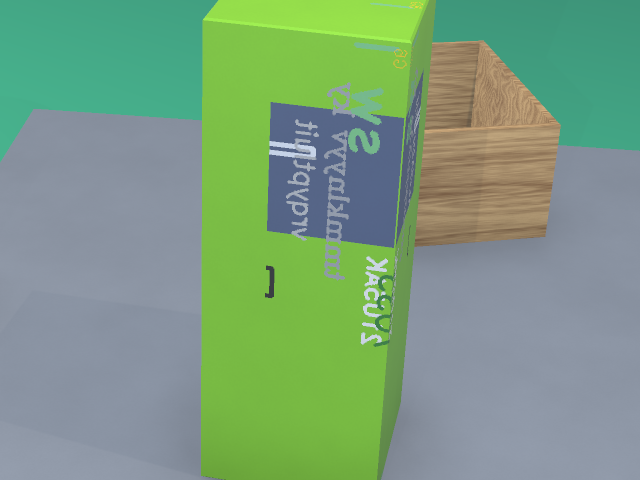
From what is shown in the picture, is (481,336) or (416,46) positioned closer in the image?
(416,46)

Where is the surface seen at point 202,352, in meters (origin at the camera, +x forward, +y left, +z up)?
(0.546, 0.046, -0.044)

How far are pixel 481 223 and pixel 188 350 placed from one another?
0.189 metres

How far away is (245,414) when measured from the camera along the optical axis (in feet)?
1.823

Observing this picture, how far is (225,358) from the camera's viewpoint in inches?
21.45

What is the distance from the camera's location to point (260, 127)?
19.48 inches

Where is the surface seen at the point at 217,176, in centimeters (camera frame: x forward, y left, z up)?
(50.8, 3.7, 2.3)

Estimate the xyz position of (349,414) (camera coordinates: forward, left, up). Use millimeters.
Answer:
(546, -11, -68)

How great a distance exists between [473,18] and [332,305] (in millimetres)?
596

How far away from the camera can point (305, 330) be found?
531mm

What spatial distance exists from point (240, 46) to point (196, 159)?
358mm

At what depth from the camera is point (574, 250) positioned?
0.758 metres

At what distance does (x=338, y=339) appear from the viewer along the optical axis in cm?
53.0

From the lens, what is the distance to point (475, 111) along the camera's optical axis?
0.855m

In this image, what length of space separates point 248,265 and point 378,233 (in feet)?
0.171

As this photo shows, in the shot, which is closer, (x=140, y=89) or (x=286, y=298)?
(x=286, y=298)

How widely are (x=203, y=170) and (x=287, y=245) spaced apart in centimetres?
4.1

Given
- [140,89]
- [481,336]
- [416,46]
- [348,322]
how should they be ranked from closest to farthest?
[416,46] < [348,322] < [481,336] < [140,89]

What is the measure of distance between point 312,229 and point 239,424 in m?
0.096

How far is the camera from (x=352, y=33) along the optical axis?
0.473 m

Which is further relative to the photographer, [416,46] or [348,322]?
[348,322]

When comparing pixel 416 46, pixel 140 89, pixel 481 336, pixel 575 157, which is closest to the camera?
pixel 416 46

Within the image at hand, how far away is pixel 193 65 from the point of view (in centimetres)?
96.8
